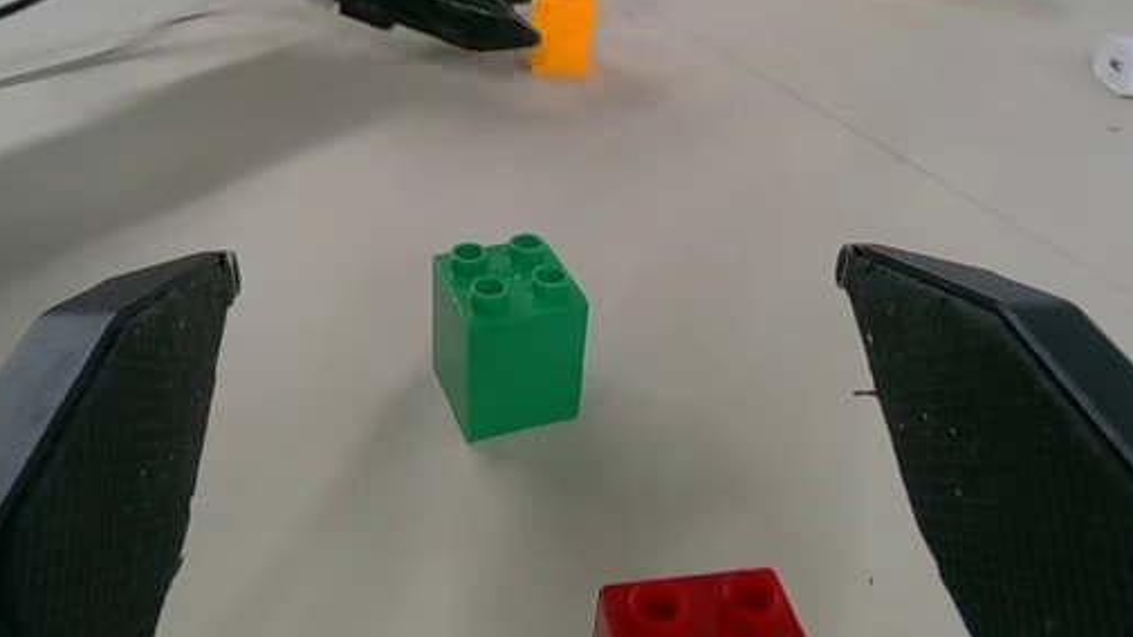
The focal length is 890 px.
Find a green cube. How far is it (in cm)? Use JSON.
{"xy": [510, 310], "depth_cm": 21.5}
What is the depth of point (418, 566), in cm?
19.4
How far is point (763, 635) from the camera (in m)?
0.14
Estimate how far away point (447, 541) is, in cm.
19.9
